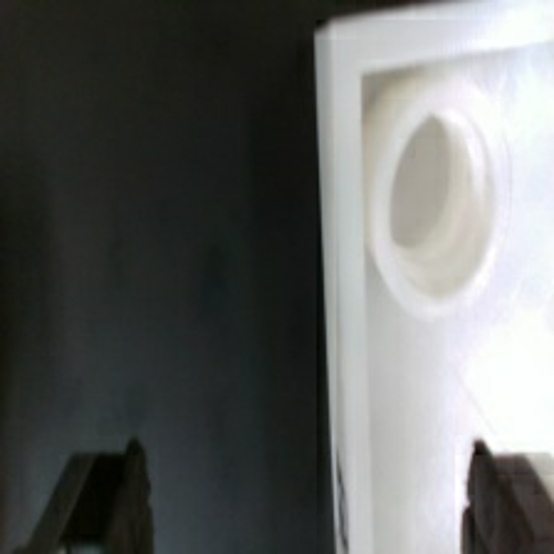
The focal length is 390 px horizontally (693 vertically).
Give me the range from the camera to pixel (x=424, y=310). [cm] Roughly is fine. Approximately 11 centimeters.
Give me the range from the camera to pixel (x=327, y=495). [cm] Roughly is fine. Approximately 14 centimeters.
Give me the range from the camera to pixel (x=503, y=382). [cm] Roughly is fine. Approximately 13 centimeters.
Give me the range from the camera to pixel (x=204, y=77). [cm] Roughly is fine. Approximately 11 centimeters.
Give me the range from the camera to pixel (x=377, y=280). [cm] Roughly is fine. Approximately 13 centimeters.
Give me the range from the camera to pixel (x=300, y=377). [cm] Roughly is fine. Approximately 13 centimeters.
Quick sanity check: pixel (x=446, y=194) more than 30 centimeters out from the camera? No.
